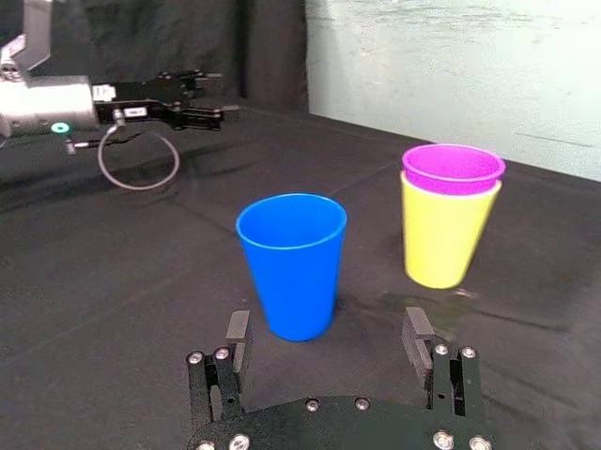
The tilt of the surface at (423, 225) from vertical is 7°.
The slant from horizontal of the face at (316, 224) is 85°.
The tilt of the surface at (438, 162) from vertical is 11°.
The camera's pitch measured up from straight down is 59°.
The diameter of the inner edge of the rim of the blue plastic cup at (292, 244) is 61 millimetres.
